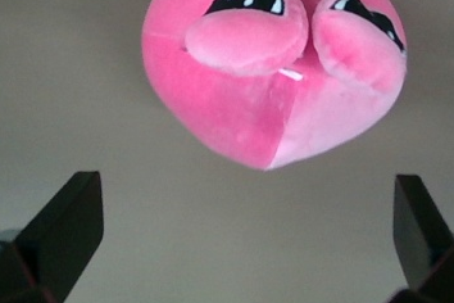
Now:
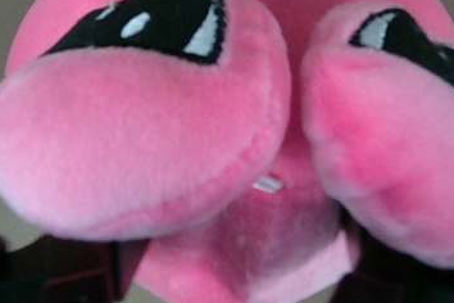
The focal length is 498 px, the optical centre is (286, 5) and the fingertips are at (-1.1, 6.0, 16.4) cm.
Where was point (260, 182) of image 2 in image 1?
[292, 74]
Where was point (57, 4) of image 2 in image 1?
out of view
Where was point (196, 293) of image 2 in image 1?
[251, 142]
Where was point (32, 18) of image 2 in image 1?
[163, 2]
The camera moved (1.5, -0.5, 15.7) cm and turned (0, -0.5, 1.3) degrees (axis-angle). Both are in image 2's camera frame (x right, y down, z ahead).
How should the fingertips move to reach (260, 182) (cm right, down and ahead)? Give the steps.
Same point in image 1: (292, 74)
Lens distortion: small
With the camera's turn undone = (292, 74) rotated by (0, 0.5, -1.3) degrees = (298, 74)
Shift in y = 74 − 182 = -108 px
Pixels from centre = 74 − 5 = 69 px
Depth = (focal length × move down − pixels from centre × move ahead) ÷ shift = (498 × (-0.5) − 69 × 15.7) ÷ (-108) = (-249 − 1083.3) ÷ (-108) = -1332.3 ÷ (-108) = 12.3 cm
Right of the camera = (x − centre x) × depth ÷ focal length = (260 − 286) × 12.3 ÷ 498 = -0.6 cm
Down from the camera = (y − centre y) × depth ÷ focal length = (182 − 5) × 12.3 ÷ 498 = 4.4 cm
Offset = (right, down, depth) − fingertips = (-0.6, 4.4, 12.3) − (-1.1, 6.0, 16.4) = (0.5, -1.6, -4.1) cm
Is that point where the fingertips would close? no
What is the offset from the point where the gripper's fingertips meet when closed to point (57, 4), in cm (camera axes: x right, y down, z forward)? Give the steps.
Same point in image 1: out of view, so can't triangulate
Depth by eye ≈ 16.5 cm
Right of the camera = (x − centre x) × depth ÷ focal length = (57 − 286) × 16.5 ÷ 498 = -7.6 cm
Down from the camera = (y − centre y) × depth ÷ focal length = (4 − 5) × 16.5 ÷ 498 = 0.0 cm
Offset = (right, down, depth) − fingertips = (-7.6, 0.0, 16.5) − (-1.1, 6.0, 16.4) = (-6.5, -6.0, 0.1) cm
Is that point where the fingertips would close? no
